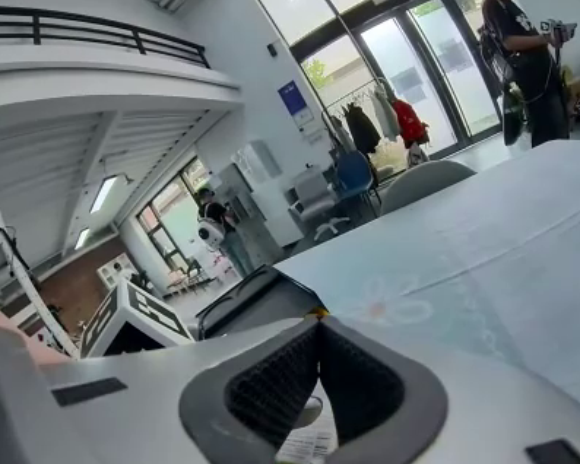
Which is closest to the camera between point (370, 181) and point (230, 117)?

Point (370, 181)

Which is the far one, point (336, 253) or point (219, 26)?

Point (219, 26)

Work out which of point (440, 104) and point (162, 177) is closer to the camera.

Point (440, 104)

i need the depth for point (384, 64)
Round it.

Approx. 2.5 m

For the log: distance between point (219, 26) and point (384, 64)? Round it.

Approx. 2.8 m

